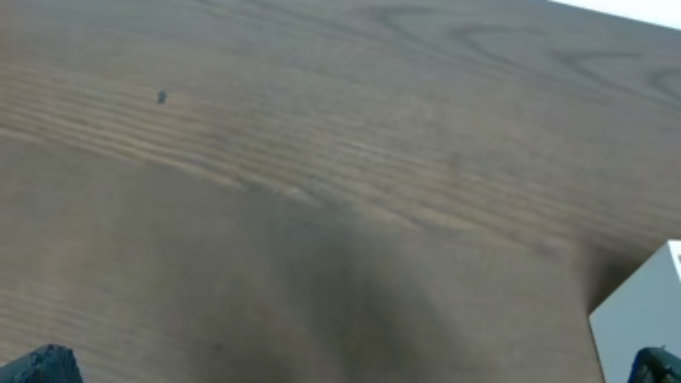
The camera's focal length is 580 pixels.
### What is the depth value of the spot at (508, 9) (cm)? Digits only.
61.9

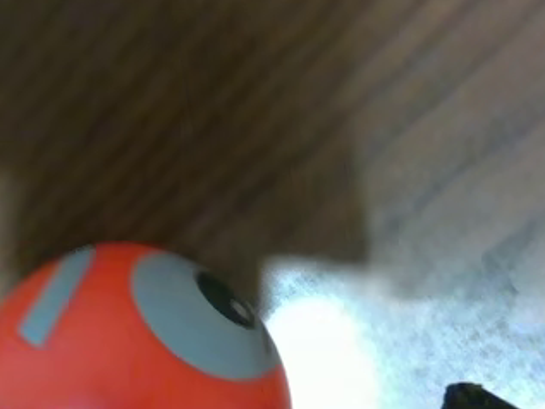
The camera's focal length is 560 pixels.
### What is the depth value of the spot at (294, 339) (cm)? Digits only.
12.5

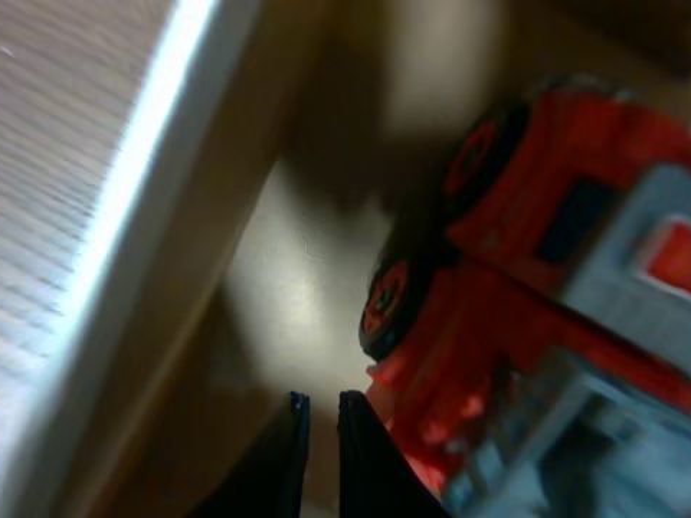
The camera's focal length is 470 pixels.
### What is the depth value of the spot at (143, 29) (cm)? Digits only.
12.8

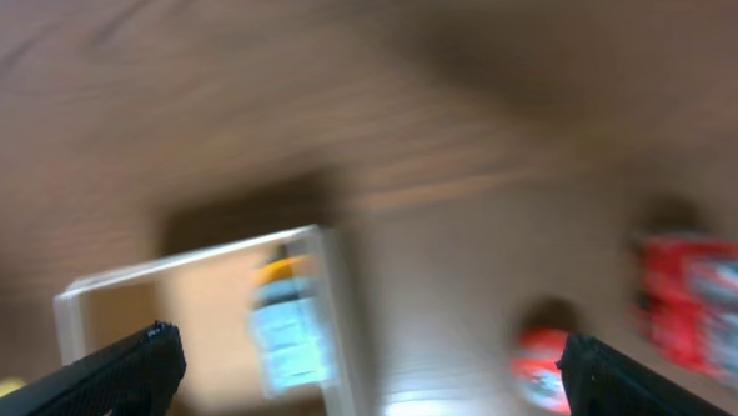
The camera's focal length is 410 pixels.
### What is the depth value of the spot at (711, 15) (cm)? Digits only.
34.2

